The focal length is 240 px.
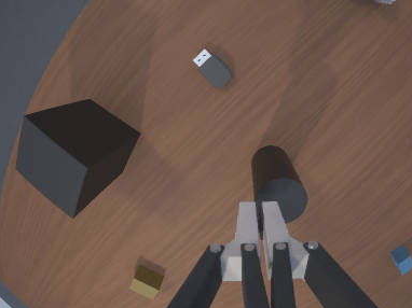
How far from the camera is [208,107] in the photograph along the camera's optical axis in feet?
0.71

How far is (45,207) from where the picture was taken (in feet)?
0.97

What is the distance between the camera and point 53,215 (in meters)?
0.30

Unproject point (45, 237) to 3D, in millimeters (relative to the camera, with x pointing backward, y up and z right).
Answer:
(-318, -133, -262)

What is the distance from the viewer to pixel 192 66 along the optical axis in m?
0.21

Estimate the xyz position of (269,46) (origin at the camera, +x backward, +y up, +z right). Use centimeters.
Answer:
(-19.1, 9.4, 5.3)

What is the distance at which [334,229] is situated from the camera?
0.784ft

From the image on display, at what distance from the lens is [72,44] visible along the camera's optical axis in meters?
0.22

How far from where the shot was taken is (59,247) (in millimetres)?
319

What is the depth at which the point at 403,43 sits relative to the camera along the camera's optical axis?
16.4cm

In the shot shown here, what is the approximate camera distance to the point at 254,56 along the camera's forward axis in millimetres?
196

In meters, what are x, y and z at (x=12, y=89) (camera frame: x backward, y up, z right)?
(-1.168, 0.390, -1.253)
